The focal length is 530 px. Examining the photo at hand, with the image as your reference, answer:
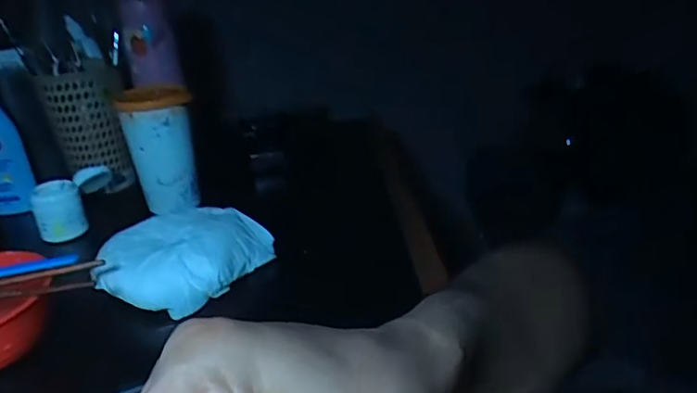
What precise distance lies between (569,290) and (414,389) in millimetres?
178

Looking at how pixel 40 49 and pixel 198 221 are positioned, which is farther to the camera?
pixel 40 49

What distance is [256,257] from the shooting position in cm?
45.6

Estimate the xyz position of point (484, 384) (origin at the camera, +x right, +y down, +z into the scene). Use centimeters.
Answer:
(6.0, 8.3, 23.7)

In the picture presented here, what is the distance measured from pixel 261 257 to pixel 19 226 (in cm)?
32.3

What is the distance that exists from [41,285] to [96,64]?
37.4 centimetres

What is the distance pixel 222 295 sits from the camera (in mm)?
428

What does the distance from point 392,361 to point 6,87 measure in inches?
24.04

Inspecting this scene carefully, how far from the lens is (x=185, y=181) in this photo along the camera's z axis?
1.853 ft

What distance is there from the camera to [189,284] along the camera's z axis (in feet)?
1.325

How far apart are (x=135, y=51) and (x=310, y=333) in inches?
21.45

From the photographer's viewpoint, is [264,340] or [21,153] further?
[21,153]

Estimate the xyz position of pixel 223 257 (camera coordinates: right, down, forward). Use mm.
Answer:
(-98, 48, 422)

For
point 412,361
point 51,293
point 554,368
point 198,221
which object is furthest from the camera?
point 198,221

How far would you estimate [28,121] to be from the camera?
617 mm

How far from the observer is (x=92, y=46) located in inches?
26.76

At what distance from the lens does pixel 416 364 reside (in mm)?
180

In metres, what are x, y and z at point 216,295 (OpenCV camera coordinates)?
(-0.105, 0.079, 0.426)

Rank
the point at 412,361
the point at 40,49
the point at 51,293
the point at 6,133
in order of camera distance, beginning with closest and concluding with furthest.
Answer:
the point at 412,361 → the point at 51,293 → the point at 6,133 → the point at 40,49

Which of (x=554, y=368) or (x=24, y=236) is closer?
(x=554, y=368)

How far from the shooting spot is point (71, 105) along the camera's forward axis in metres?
0.574

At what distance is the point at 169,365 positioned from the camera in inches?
5.88

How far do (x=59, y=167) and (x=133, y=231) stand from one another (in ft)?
0.792
